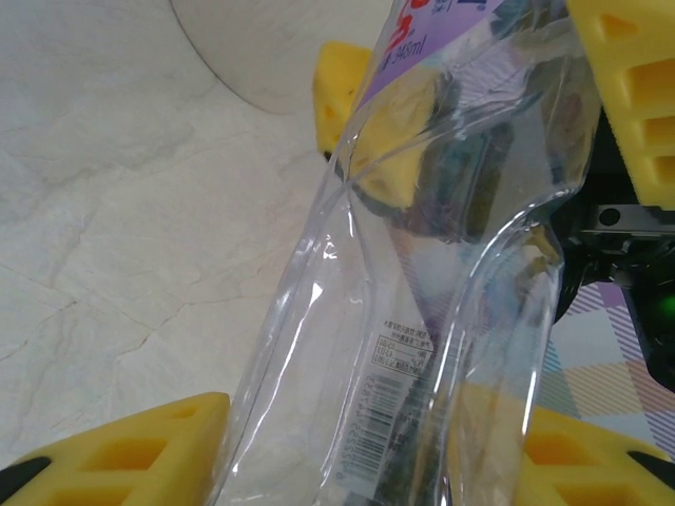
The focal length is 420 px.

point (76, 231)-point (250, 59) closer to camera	point (76, 231)
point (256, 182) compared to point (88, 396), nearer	point (88, 396)
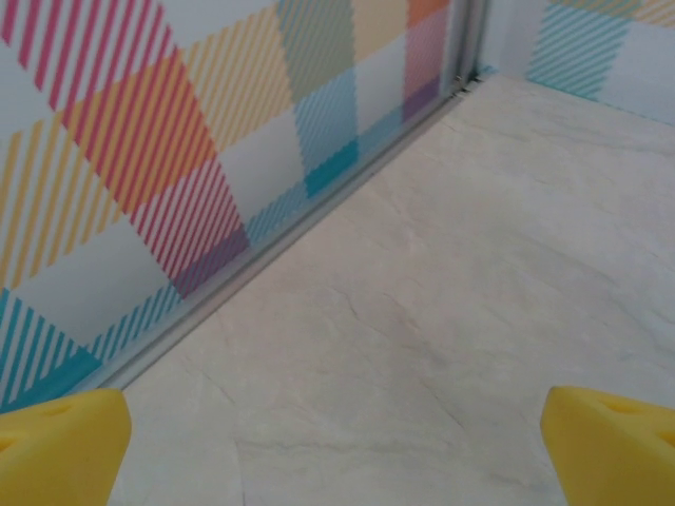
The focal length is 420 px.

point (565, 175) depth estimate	0.39 meters
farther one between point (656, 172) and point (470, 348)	point (656, 172)
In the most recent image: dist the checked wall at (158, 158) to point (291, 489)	0.24 meters
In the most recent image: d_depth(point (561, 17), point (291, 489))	0.20 meters
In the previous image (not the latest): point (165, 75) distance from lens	0.38 meters
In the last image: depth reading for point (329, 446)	0.26 meters
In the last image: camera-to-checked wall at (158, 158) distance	0.30 meters
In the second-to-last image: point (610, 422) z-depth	0.62 meters
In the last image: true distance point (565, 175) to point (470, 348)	0.21 meters
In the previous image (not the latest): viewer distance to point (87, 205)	0.29 meters
